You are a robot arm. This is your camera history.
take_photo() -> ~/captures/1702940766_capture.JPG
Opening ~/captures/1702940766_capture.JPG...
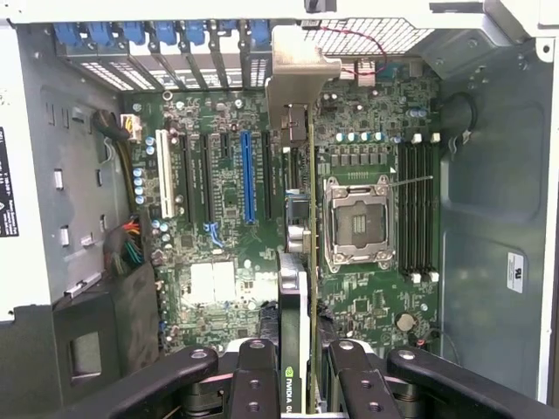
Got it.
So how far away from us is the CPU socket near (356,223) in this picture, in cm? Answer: about 36.7 centimetres
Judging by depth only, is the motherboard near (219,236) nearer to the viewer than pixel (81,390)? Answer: no
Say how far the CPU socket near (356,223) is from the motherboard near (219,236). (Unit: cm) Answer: about 14.5 centimetres
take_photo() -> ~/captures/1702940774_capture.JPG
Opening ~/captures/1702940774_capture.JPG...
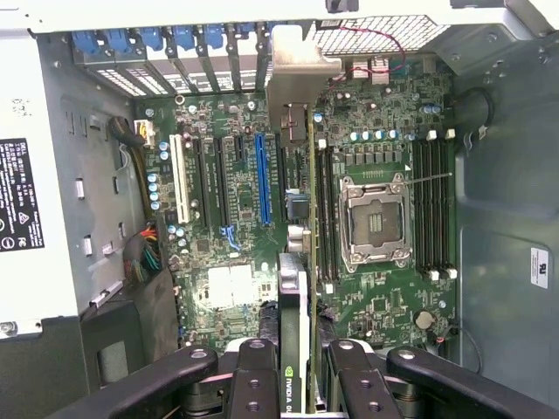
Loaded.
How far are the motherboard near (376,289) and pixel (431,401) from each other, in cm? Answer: about 29.1 centimetres
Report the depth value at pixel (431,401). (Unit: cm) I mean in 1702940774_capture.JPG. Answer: about 9.5 centimetres
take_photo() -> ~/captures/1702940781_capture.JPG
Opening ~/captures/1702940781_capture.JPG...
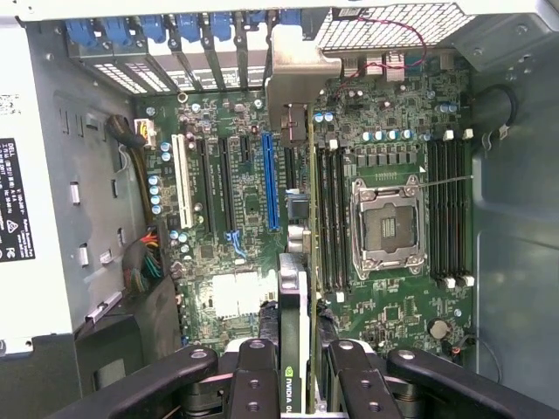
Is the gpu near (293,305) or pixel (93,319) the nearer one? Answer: the gpu near (293,305)
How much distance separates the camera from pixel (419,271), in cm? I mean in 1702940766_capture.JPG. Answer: about 37.2 centimetres
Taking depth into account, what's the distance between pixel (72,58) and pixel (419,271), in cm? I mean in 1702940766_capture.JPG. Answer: about 36.7 centimetres
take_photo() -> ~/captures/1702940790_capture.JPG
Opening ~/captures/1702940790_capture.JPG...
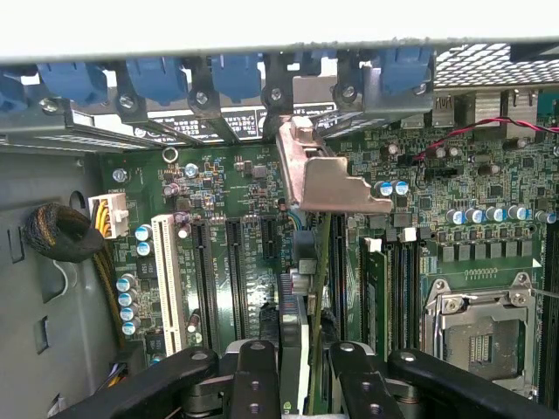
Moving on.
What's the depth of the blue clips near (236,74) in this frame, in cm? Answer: about 8.3 centimetres
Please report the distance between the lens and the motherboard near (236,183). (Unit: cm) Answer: about 20.5 centimetres
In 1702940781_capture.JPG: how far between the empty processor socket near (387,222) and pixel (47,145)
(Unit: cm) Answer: about 28.9 centimetres
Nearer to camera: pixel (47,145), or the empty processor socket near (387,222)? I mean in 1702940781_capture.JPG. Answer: pixel (47,145)
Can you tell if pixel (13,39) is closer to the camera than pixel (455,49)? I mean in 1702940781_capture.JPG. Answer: yes
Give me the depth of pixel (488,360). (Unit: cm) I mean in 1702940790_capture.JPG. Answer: about 22.9 centimetres
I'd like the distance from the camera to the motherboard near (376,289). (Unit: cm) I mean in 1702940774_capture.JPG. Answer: about 37.7 centimetres
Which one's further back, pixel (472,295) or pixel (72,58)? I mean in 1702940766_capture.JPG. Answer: pixel (472,295)
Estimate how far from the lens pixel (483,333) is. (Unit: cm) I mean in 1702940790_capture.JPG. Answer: about 22.5 centimetres
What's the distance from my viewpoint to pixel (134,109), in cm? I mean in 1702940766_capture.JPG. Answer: about 33.9 centimetres
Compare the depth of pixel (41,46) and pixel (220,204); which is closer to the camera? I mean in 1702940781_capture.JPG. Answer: pixel (41,46)
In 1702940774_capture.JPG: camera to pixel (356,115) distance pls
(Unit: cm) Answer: about 35.3 centimetres
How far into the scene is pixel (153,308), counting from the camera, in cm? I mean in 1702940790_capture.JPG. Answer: about 21.0 centimetres
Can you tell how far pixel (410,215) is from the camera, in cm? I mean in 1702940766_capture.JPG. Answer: about 37.2 centimetres
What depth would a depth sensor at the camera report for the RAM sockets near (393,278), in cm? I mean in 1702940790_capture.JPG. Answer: about 21.6 centimetres
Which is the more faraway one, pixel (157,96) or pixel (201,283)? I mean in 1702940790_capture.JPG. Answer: pixel (201,283)
